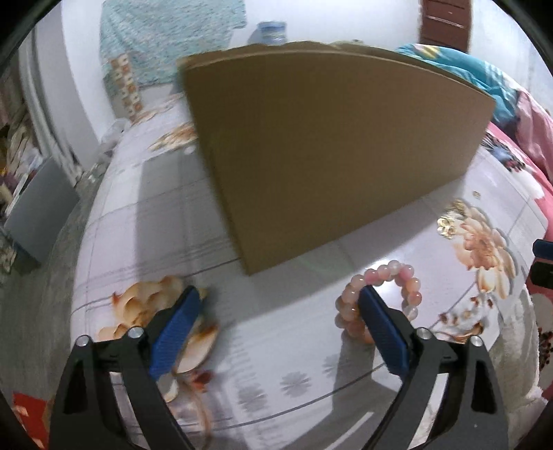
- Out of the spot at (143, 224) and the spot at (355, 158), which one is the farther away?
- The spot at (143, 224).
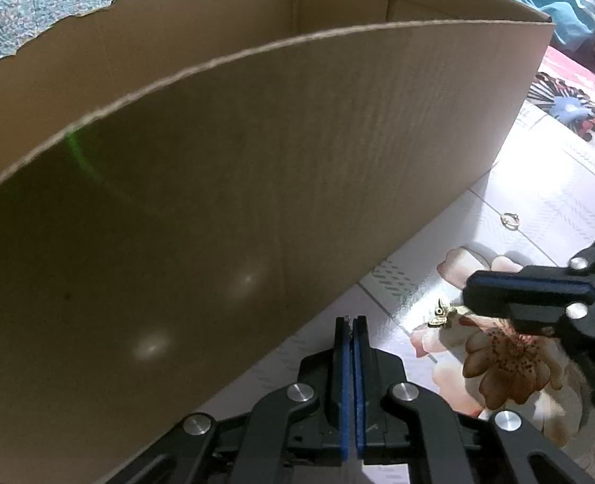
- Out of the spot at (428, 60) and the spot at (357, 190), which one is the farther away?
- The spot at (357, 190).
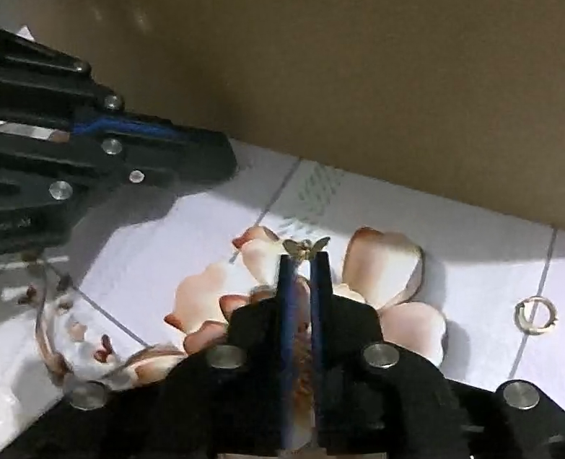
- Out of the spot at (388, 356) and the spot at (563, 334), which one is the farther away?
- The spot at (563, 334).
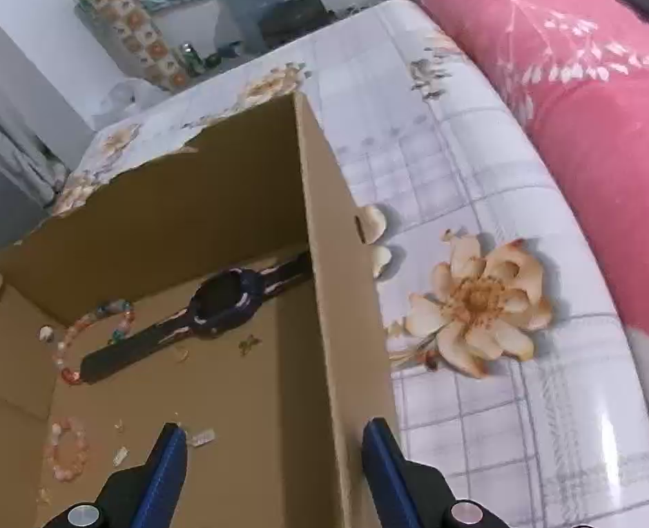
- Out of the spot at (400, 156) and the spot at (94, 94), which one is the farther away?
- The spot at (94, 94).
